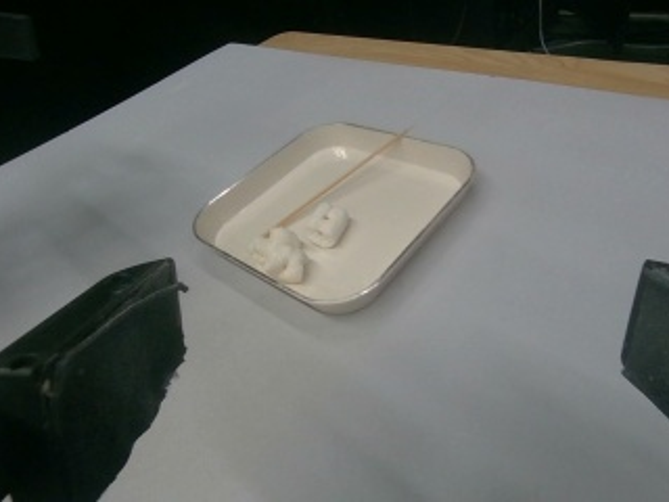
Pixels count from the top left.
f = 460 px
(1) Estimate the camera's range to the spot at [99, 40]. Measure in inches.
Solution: Roughly 41.0 inches.
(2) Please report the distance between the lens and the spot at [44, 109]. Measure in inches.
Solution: Roughly 39.4 inches.
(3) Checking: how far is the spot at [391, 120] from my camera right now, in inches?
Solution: Roughly 15.0 inches.
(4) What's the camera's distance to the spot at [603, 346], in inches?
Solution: Roughly 7.8 inches.
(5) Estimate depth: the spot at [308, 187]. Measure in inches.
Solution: Roughly 13.3 inches.
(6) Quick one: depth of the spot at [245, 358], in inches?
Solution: Roughly 9.5 inches.
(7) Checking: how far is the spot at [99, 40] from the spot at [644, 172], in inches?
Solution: Roughly 44.9 inches.
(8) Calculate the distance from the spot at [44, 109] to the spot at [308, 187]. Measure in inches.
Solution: Roughly 36.7 inches.
